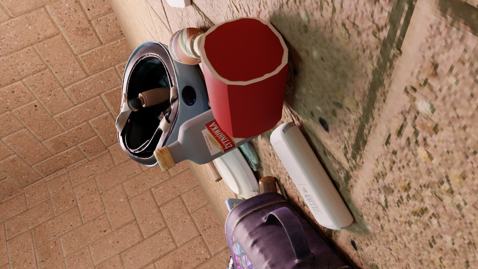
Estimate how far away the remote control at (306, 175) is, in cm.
40.5
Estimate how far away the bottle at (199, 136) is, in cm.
52.6
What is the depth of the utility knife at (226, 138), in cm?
68.4
